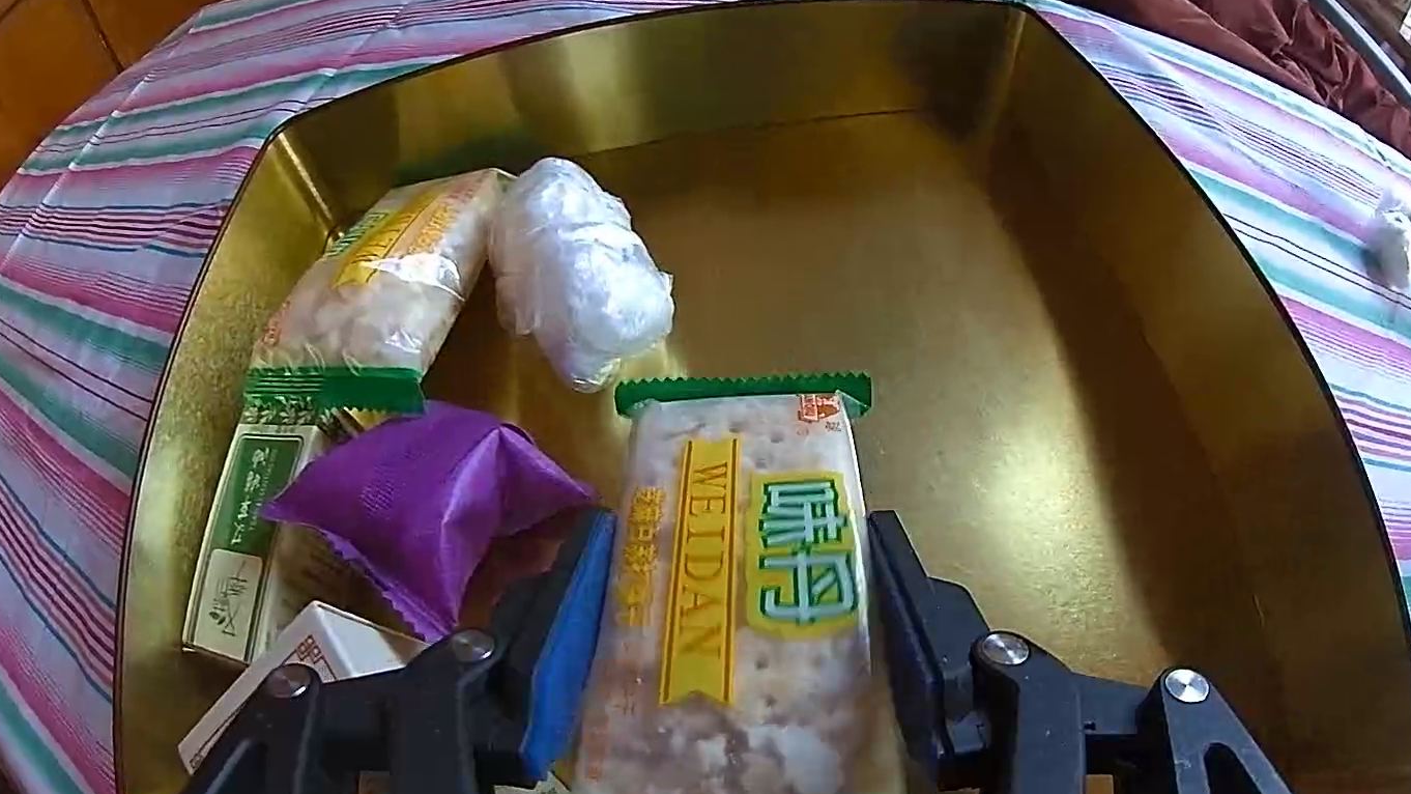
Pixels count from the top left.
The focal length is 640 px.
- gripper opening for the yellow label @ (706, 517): 1cm
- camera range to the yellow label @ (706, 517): 11cm
